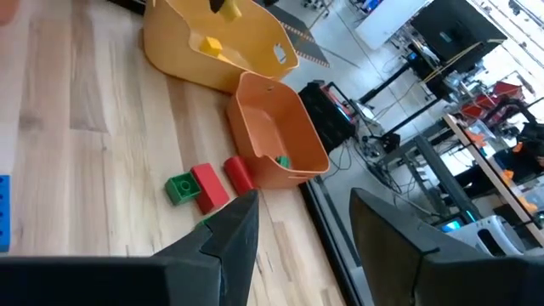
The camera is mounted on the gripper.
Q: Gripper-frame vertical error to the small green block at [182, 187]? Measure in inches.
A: down by 4.1 inches
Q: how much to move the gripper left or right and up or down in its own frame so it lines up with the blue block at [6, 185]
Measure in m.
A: left by 0.251 meters / down by 0.055 meters
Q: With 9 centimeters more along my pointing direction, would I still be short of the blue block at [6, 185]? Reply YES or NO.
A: YES
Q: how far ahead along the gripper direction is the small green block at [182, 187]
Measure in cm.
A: 21.4 centimeters
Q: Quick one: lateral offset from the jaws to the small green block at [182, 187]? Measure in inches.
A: left by 5.1 inches
